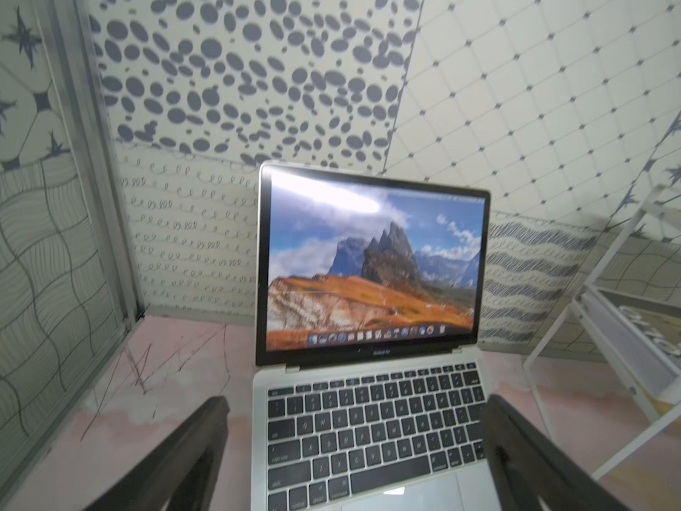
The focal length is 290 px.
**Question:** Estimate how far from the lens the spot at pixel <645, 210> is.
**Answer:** It's roughly 37.9 centimetres from the lens.

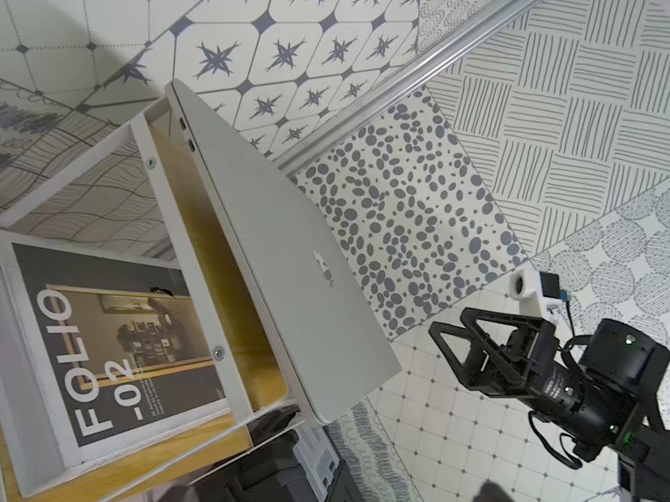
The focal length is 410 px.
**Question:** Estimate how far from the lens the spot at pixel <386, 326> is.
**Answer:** It's roughly 71.0 centimetres from the lens.

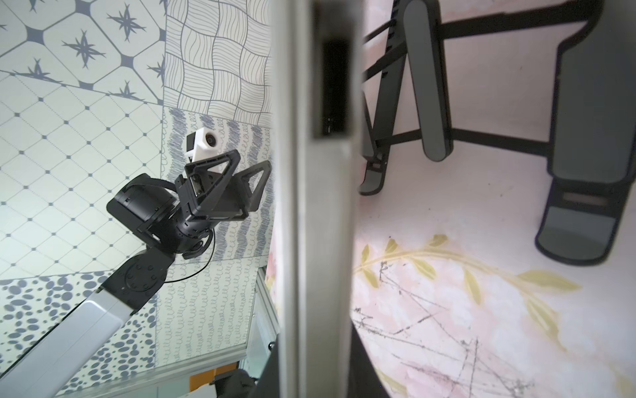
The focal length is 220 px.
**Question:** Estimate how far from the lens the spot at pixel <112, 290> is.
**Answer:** It's roughly 31.1 centimetres from the lens.

